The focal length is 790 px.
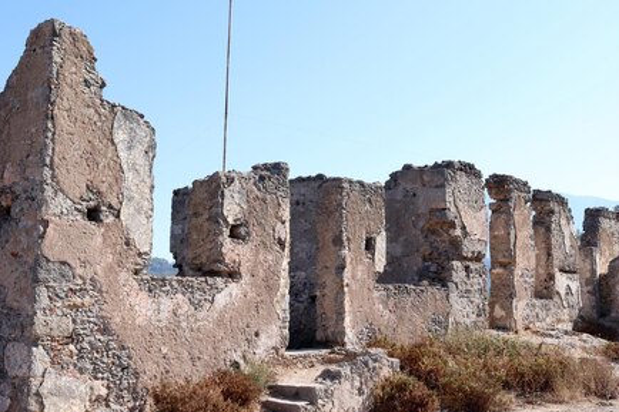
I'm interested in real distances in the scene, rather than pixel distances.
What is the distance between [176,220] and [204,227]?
14.8ft

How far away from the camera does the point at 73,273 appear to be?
7.67 meters

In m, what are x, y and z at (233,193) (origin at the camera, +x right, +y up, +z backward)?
(-0.96, 0.16, -9.80)

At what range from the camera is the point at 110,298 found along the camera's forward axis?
26.2 feet

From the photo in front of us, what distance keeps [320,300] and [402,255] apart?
3638 mm

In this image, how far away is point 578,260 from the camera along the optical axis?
21.0m

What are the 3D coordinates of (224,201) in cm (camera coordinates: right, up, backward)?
(-105, 5, -965)

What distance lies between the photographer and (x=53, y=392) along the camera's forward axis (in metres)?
7.30

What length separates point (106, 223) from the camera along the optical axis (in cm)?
810

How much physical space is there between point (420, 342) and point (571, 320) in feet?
29.5

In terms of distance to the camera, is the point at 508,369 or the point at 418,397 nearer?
the point at 418,397

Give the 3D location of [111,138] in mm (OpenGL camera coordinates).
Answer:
(-2123, 720, -8343)

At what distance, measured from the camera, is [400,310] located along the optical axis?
1261 centimetres

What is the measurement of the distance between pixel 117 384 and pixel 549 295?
528 inches

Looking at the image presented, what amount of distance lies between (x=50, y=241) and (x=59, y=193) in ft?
1.63

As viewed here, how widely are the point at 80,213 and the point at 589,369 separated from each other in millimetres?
8290

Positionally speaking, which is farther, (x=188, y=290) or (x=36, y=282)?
(x=188, y=290)

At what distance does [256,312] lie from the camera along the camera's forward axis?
9.95 metres

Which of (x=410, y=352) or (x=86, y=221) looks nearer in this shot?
(x=86, y=221)

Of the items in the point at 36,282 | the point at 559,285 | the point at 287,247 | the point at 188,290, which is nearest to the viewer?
the point at 36,282

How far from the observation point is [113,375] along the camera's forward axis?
7939mm

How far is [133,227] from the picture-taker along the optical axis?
8497 mm

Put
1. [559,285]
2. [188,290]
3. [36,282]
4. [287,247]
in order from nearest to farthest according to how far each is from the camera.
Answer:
[36,282], [188,290], [287,247], [559,285]
